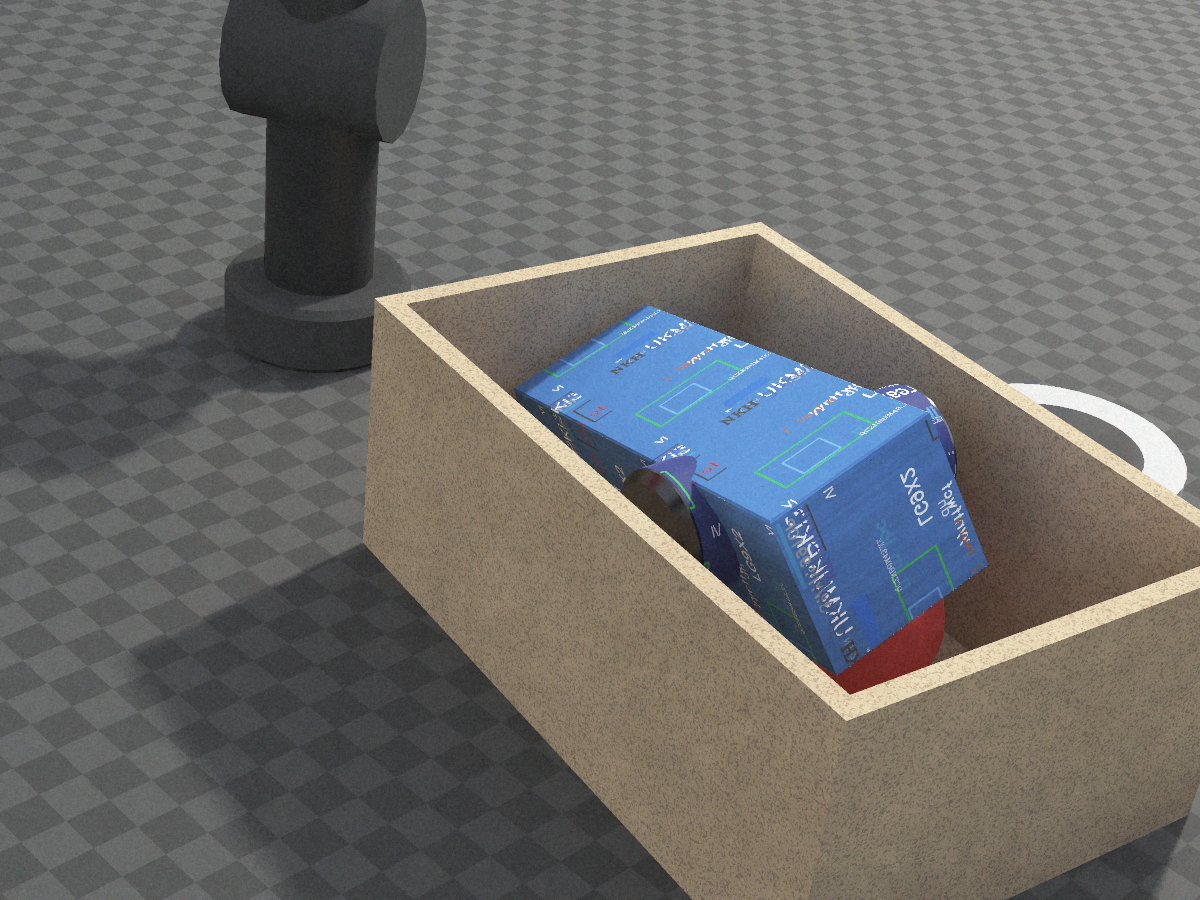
Estimate the distance from the camera to pixel <9, 308>.
100.9 centimetres
So how far away from us is pixel <779, 781> in this picture?
63.3 centimetres
How far does the camera sit from the box near <776, 474>?
69.9 centimetres
Calculate the distance from pixel <1051, 805> to the box near <776, 474>.
15.2 centimetres
Distance, pixel <9, 308> to pixel <1069, 590>?
55.6 centimetres
What's the camera's distance to pixel <1069, 590>?
77.6 centimetres
Looking at this photo, what's the depth of pixel <1126, 753>?
70.8 centimetres
